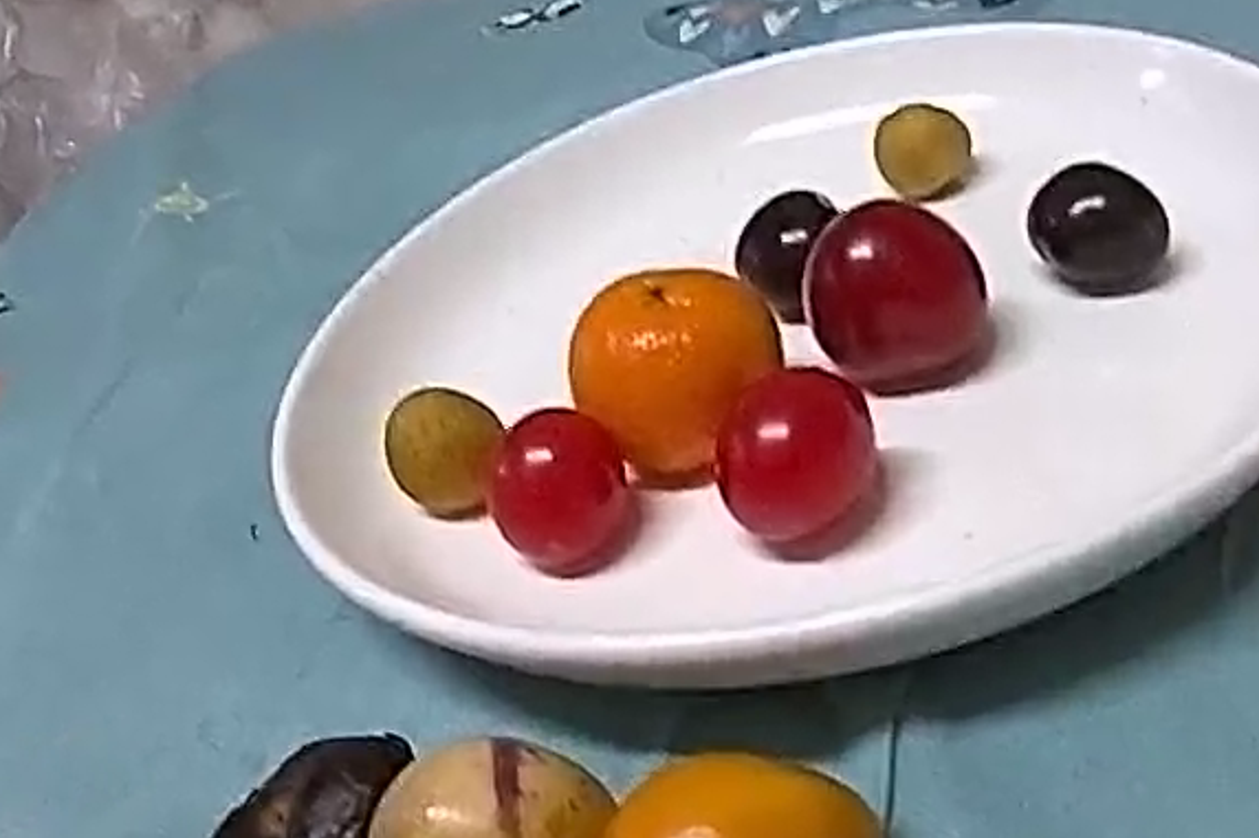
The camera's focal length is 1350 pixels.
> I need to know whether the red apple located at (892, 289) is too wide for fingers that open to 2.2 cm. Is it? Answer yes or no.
Yes
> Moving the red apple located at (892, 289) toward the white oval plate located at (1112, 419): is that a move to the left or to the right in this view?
Right
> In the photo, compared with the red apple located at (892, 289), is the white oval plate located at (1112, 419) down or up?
Down
